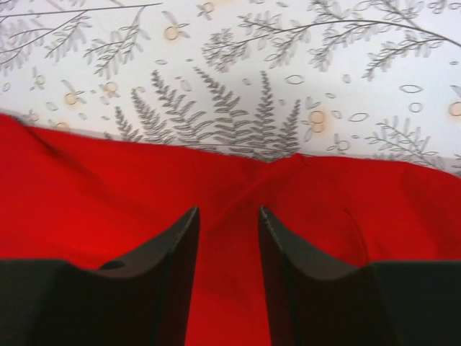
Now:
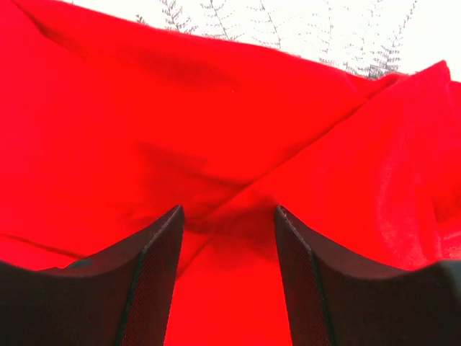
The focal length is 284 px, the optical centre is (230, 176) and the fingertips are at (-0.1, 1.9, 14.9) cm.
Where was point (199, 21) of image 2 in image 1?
[142, 132]
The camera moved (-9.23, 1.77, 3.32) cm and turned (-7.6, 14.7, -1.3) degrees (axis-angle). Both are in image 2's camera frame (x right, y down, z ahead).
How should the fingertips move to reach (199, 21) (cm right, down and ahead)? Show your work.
In image 1: (142, 132)
Lens distortion: small
Without the rotation = (142, 132) rotated by (7.6, -14.7, 1.3) degrees = (50, 81)
Shift in x = 50 - 199 = -149 px
Pixels from centre = 50 - 230 = -180 px
Depth = (focal length * move right - pixels from centre * move ahead) / shift = (284 * (-9.23) - (-180) * 3.32) / (-149) = (-2621.32 - (-597.6)) / (-149) = -2023.72 / (-149) = 13.6 cm
Right of the camera = (x - centre x) * depth / focal length = (199 - 230) * 13.6 / 284 = -1.5 cm
Down from the camera = (y - centre y) * depth / focal length = (21 - 176) * 13.6 / 284 = -7.4 cm
From the fingertips = (right, down, depth) - fingertips = (-1.5, -7.4, 13.6) - (-0.1, 1.9, 14.9) = (-1.4, -9.3, -1.3) cm
Between the fingers? no
